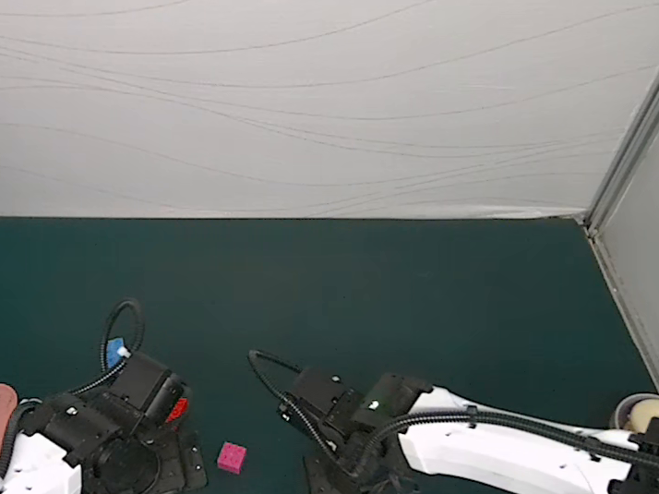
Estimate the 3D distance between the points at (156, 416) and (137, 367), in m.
0.052
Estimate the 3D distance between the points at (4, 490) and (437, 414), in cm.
35.9
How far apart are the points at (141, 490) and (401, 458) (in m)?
0.276
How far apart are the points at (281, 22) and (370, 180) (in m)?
0.364
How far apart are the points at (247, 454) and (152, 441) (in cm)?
22.9
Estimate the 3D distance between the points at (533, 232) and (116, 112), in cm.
78.6
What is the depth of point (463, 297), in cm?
113.8
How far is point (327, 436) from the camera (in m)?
0.661
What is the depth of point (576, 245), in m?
1.244
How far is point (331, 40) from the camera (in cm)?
100.4
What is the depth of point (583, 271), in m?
1.193
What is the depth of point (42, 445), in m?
0.550
